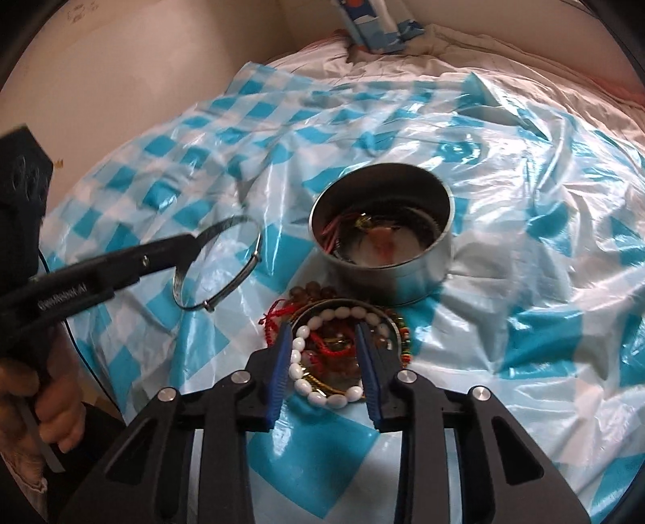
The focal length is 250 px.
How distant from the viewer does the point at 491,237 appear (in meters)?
0.150

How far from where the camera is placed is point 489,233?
15.4 cm

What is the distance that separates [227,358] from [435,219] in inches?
6.88

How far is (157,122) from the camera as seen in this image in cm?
57.7

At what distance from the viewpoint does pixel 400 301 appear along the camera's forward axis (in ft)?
0.512

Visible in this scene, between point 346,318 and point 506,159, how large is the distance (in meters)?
0.257

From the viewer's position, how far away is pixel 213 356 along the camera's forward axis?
0.487 feet

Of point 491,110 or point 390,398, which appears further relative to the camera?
point 491,110

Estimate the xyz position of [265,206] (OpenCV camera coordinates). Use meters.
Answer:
(-0.057, -0.063, 0.235)

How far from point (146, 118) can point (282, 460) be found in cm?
92.7

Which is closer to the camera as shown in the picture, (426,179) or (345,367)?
(345,367)

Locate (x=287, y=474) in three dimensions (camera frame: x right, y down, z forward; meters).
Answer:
(-0.017, 0.098, 0.088)

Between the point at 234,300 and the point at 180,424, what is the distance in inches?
4.98

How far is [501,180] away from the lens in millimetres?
195

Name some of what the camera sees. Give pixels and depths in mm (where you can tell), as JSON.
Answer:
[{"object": "round metal tin", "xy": [383, 242], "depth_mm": 179}, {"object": "thin silver bangle", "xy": [220, 264]}]

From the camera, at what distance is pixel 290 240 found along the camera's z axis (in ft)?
0.727

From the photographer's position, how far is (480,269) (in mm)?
148
